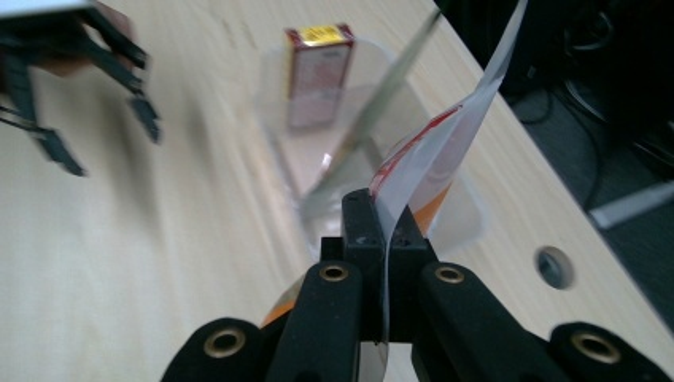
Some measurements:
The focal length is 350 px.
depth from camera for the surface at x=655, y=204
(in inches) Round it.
54 inches.

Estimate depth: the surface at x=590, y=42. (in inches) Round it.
53 inches.

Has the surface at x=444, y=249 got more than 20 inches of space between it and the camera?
No.

